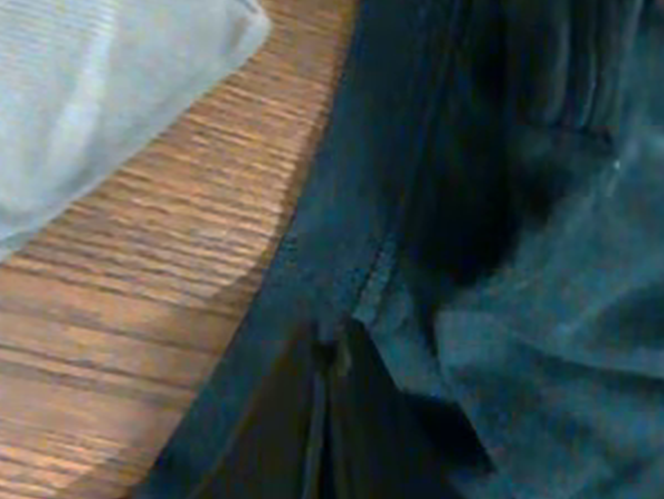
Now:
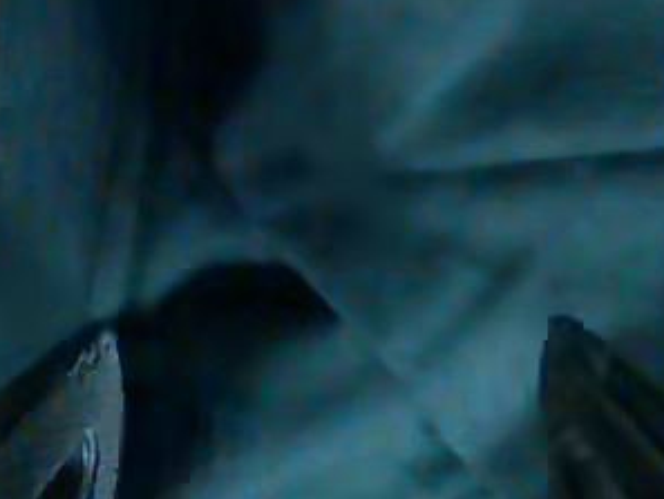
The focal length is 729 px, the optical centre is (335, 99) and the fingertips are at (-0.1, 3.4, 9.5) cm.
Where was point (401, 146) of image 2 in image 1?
[570, 341]
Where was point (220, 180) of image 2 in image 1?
[431, 328]
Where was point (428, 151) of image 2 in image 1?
[588, 350]
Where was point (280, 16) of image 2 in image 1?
[525, 232]
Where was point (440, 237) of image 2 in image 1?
[581, 425]
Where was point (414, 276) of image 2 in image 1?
[556, 451]
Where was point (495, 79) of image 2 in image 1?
[645, 306]
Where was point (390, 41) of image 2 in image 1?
[587, 263]
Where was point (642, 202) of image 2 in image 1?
out of view
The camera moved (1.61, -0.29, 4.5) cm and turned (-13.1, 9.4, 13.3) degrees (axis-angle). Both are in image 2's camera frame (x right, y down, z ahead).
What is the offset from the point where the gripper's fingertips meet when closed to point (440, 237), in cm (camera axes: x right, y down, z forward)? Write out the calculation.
In image 1: (581, 425)
Lens distortion: small
Without the rotation = (581, 425) rotated by (13.1, -9.4, -13.3) degrees = (486, 188)
Disparity in y = 188 − 237 = -49 px
Pixels from centre = 188 − 99 = 89 px
Depth = (focal length × move down − pixels from centre × move ahead) / disparity = (729 × (-0.29) − 89 × 4.5) / (-49) = (-211.41 − 400.5) / (-49) = -611.91 / (-49) = 12.5 cm
Right of the camera = (x − centre x) × depth / focal length = (440 − 335) × 12.5 / 729 = 1.8 cm
Down from the camera = (y − centre y) × depth / focal length = (237 − 99) × 12.5 / 729 = 2.4 cm
Offset = (right, down, depth) − fingertips = (1.8, 2.4, 12.5) − (-0.1, 3.4, 9.5) = (1.9, -1.0, 3.0) cm
Between the fingers? no
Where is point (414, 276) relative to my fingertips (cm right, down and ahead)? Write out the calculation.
In image 1: (556, 451)
Lens distortion: small
Without the rotation = (556, 451) rotated by (13.1, -9.4, -13.3) degrees = (469, 215)
Disparity in y = 215 − 276 = -61 px
Pixels from centre = 215 − 99 = 116 px
Depth = (focal length × move down − pixels from centre × move ahead) / disparity = (729 × (-0.29) − 116 × 4.5) / (-61) = (-211.41 − 522) / (-61) = -733.41 / (-61) = 12.0 cm
Right of the camera = (x − centre x) × depth / focal length = (414 − 335) × 12.0 / 729 = 1.3 cm
Down from the camera = (y − centre y) × depth / focal length = (276 − 99) × 12.0 / 729 = 2.9 cm
Offset = (right, down, depth) − fingertips = (1.3, 2.9, 12.0) − (-0.1, 3.4, 9.5) = (1.4, -0.5, 2.5) cm
Between the fingers? no
